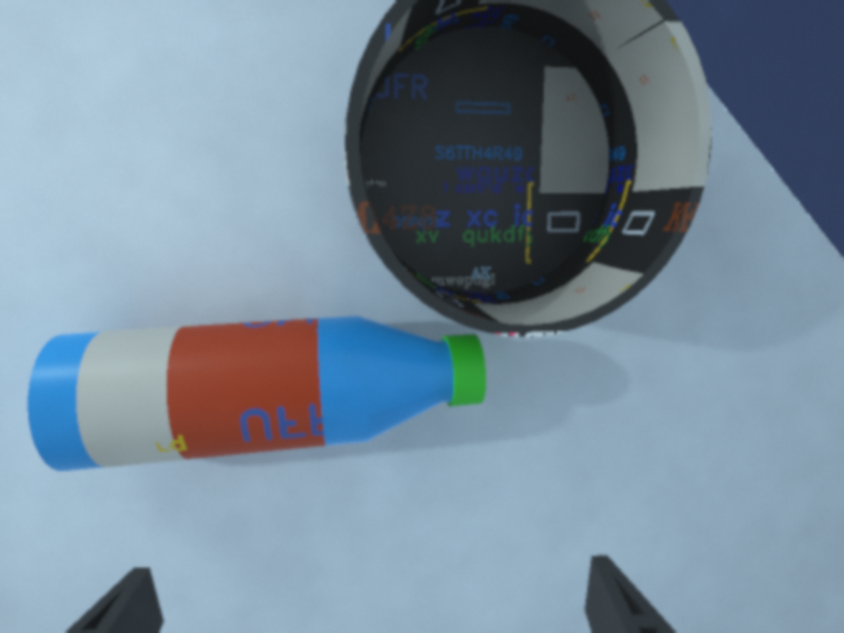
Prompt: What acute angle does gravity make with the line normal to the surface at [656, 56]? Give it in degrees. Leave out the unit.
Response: 89

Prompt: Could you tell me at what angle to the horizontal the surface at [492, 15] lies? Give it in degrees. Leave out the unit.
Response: 84

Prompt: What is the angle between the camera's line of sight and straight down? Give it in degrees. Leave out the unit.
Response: 14

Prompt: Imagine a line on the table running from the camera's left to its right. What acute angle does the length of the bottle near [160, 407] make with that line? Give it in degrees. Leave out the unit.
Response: 2

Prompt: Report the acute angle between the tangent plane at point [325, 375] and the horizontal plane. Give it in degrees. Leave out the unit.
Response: 22

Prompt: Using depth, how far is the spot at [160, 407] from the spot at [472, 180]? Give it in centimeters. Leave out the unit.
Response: 15.3

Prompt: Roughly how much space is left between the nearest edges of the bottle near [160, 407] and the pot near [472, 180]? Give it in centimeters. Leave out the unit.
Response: 0.8

